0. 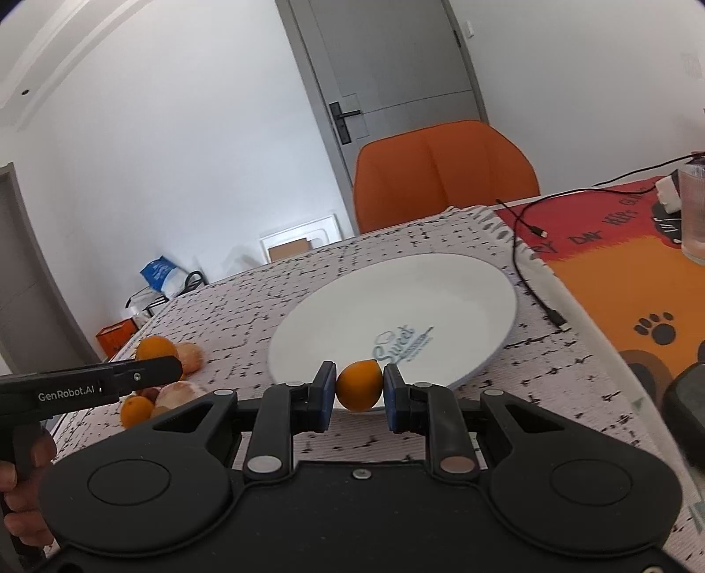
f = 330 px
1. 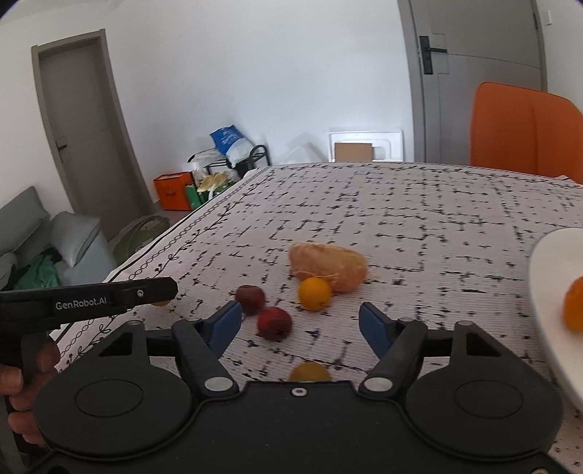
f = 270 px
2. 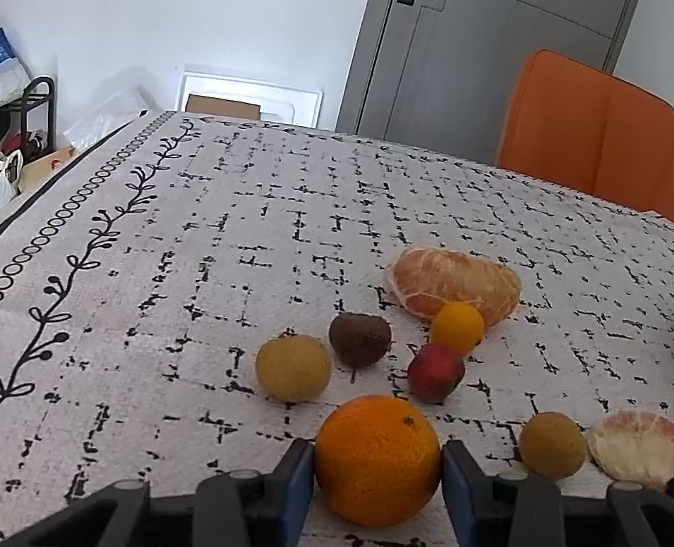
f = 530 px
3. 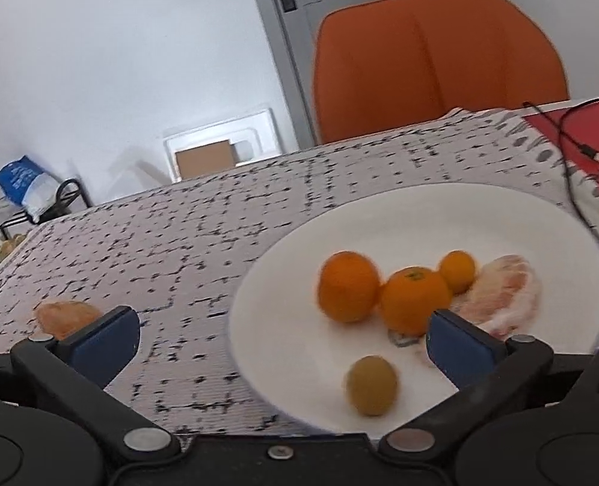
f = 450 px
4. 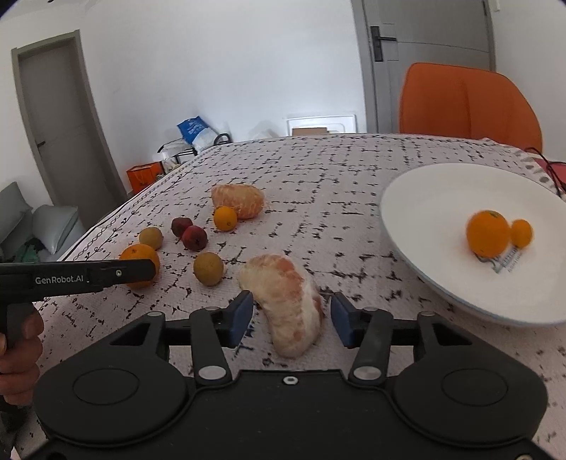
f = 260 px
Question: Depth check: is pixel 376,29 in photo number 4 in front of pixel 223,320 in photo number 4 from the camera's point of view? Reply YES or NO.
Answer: NO

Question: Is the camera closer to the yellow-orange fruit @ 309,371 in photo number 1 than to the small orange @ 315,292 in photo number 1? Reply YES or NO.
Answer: YES

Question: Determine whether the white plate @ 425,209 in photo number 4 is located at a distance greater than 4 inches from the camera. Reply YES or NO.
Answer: YES

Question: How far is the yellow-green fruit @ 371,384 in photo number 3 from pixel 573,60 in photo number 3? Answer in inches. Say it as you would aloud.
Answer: fifty inches

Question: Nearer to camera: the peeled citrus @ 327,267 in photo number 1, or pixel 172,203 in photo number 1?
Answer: the peeled citrus @ 327,267 in photo number 1

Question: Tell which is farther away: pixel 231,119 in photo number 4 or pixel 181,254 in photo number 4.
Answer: pixel 231,119 in photo number 4

